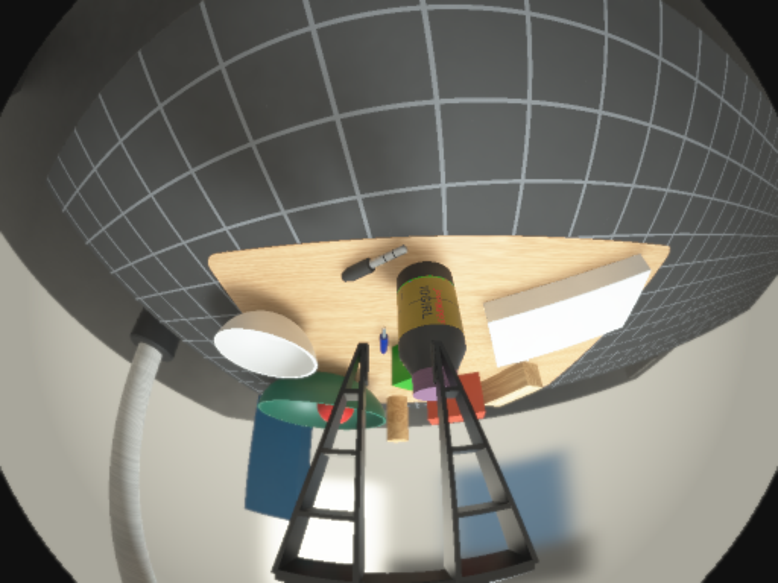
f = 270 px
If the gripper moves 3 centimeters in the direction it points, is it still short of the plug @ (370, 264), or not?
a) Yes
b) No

a) Yes

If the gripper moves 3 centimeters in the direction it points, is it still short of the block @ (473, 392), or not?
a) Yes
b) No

a) Yes

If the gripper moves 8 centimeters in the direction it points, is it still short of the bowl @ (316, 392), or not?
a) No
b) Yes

a) No

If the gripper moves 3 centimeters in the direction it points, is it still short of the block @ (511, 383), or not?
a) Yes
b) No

a) Yes

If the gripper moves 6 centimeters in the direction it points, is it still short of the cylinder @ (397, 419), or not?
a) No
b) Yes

a) No

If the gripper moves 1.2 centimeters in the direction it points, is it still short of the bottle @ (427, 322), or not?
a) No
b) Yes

b) Yes

